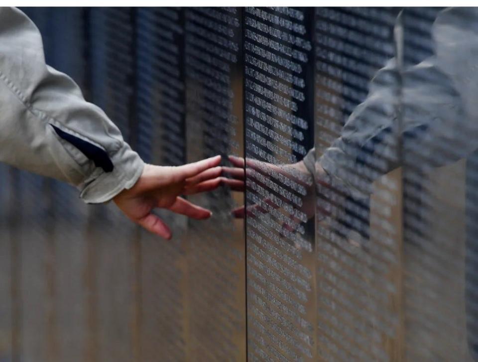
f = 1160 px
> I'm curious how long the jacket cuff seen at <114, 178> is. Use m. Leave out the unit.
0.11
> How far off is the jacket cuff seen at <114, 178> from whoever took this picture (m)? Leave out the unit.
1.85
